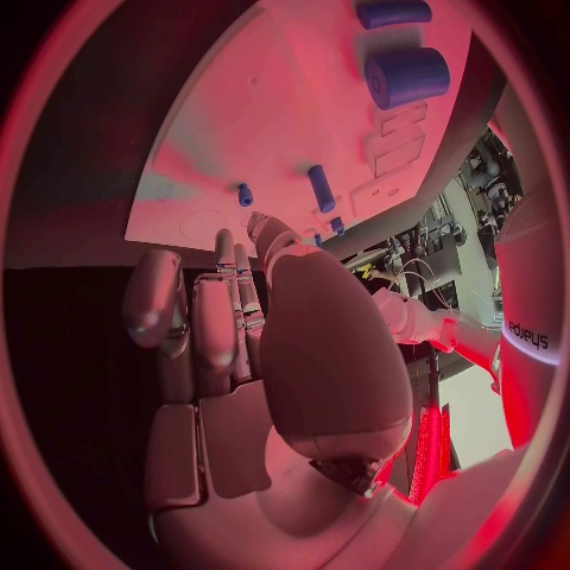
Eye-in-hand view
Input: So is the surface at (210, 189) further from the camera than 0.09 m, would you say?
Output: Yes
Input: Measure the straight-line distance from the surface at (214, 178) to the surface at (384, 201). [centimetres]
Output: 30.8
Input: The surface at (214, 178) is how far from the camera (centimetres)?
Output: 13.0
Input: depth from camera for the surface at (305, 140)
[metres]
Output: 0.124
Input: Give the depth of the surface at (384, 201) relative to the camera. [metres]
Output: 0.266
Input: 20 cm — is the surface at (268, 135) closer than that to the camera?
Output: Yes
